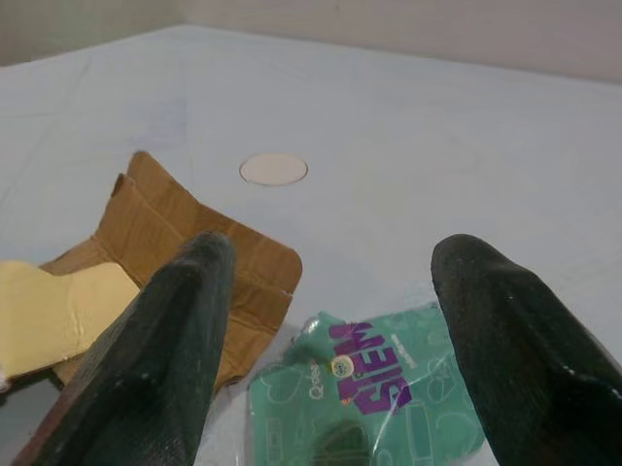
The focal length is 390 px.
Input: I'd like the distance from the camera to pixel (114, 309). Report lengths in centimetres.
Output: It's roughly 16.4 cm from the lens.
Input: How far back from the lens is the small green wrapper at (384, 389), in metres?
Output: 0.142 m.
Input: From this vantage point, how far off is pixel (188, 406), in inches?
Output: Somewhere near 2.7 in.
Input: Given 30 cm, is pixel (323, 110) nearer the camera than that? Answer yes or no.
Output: No.
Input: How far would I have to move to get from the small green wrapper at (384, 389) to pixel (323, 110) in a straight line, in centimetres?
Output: It comes to 29.8 cm.
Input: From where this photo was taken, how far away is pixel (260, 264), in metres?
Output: Around 0.150 m.
